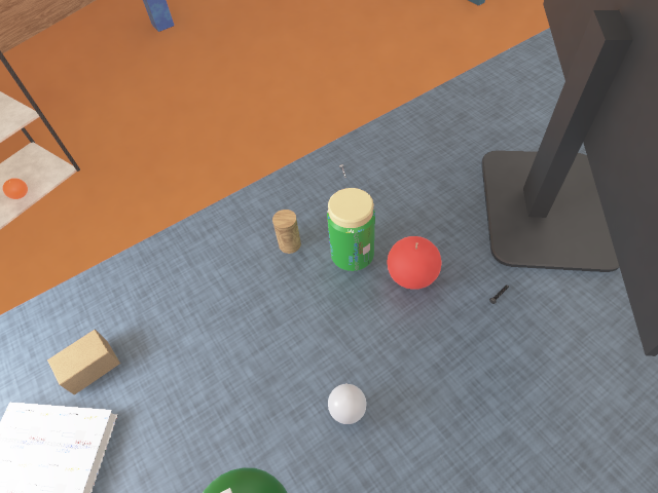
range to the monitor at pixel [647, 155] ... 427 mm
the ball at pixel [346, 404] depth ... 509 mm
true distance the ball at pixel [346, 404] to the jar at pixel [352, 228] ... 204 mm
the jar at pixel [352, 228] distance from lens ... 581 mm
